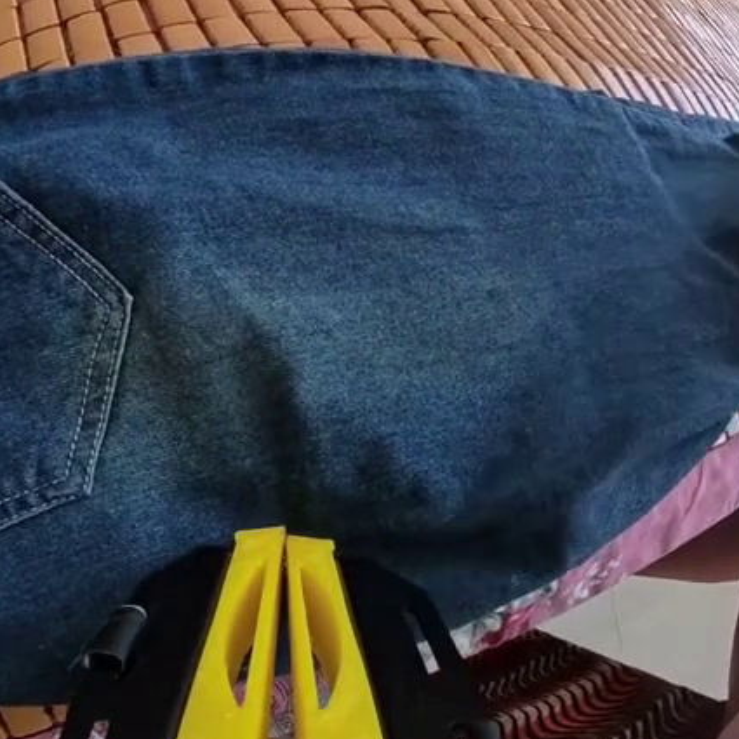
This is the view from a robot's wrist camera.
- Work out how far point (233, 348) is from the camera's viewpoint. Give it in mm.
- 171 mm.
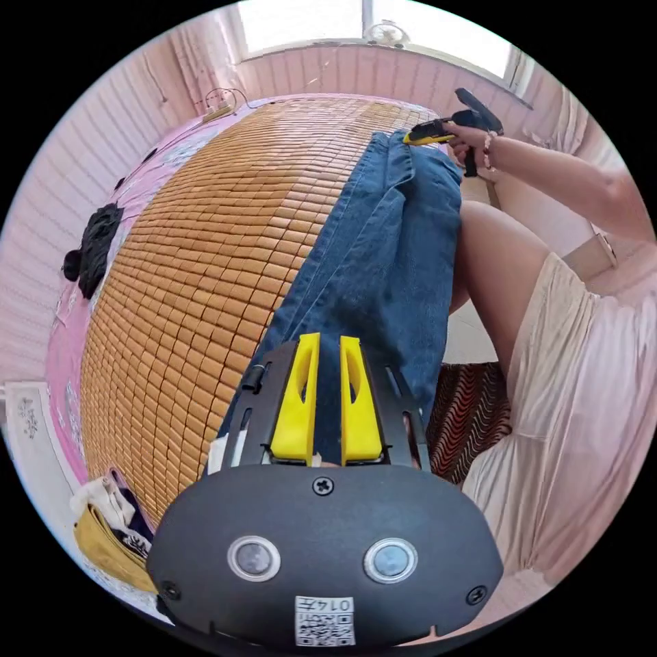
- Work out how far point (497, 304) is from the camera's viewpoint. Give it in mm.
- 256 mm.
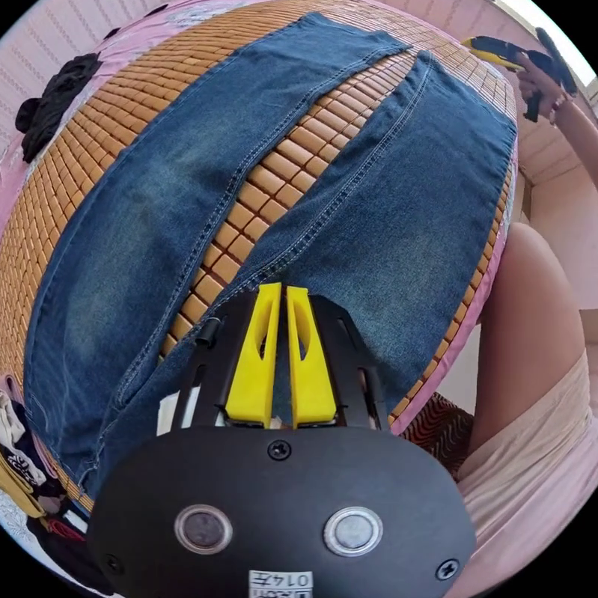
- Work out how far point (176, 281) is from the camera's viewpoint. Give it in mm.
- 188 mm.
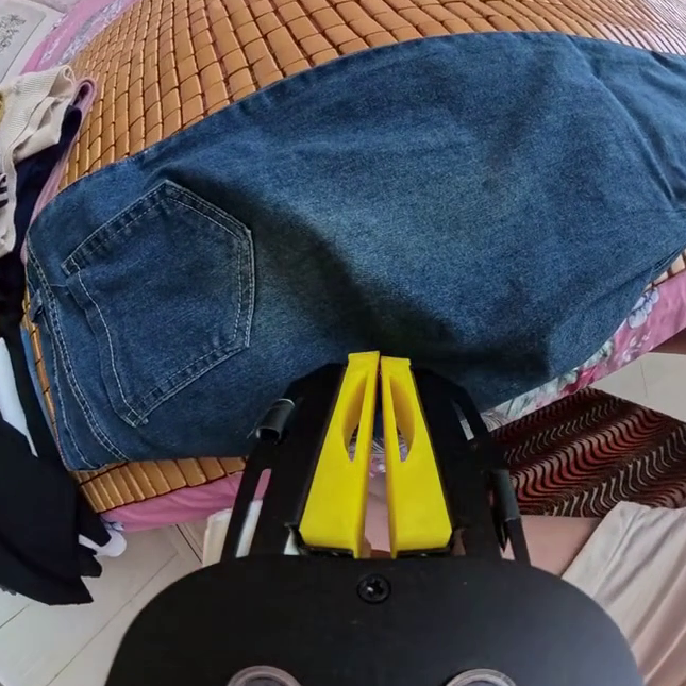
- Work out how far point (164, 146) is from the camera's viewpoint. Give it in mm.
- 187 mm.
